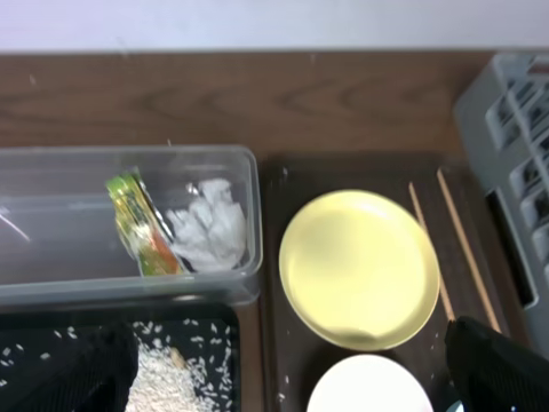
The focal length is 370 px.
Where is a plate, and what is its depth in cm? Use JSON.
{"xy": [358, 263], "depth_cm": 43.6}
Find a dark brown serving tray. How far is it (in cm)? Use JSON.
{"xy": [300, 177], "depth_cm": 47.7}
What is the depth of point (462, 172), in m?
0.502
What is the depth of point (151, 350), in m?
0.373
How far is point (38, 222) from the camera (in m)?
0.412
